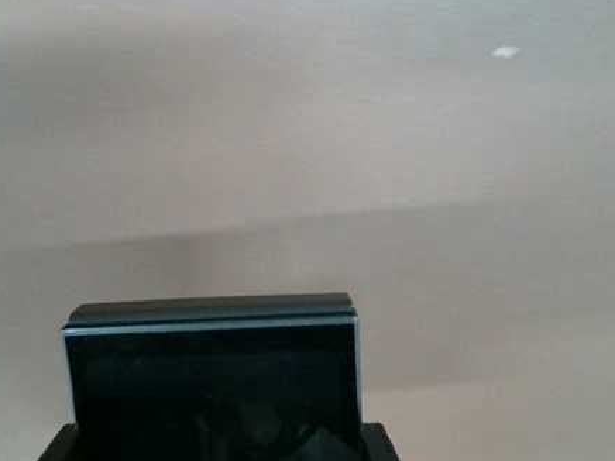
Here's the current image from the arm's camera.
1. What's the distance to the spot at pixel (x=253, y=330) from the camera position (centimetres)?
12.3 centimetres
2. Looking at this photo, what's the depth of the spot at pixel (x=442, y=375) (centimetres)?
25.0 centimetres
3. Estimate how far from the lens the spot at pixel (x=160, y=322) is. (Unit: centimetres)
12.2 centimetres
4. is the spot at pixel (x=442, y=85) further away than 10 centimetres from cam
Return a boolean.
True
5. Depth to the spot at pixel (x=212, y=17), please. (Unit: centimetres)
18.3 centimetres
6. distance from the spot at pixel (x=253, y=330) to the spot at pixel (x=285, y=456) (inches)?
1.3 inches
